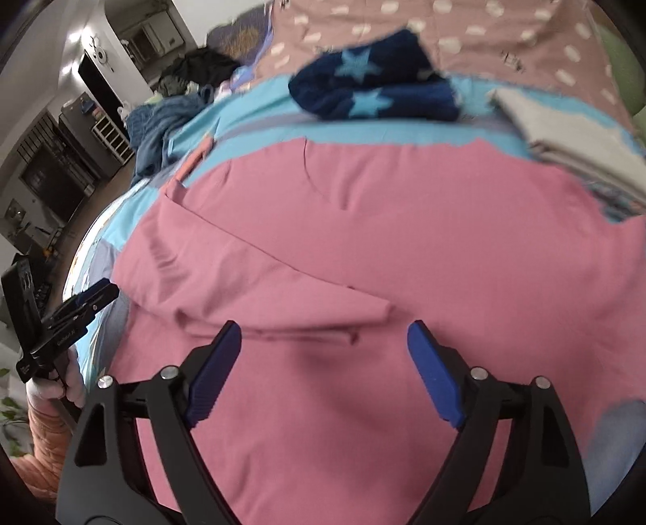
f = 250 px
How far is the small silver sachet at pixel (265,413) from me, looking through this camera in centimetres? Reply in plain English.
This photo doesn't show any small silver sachet.
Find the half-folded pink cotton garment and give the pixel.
(363,225)
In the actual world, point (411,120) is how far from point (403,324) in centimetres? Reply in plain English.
Straight line: 22.4 centimetres.
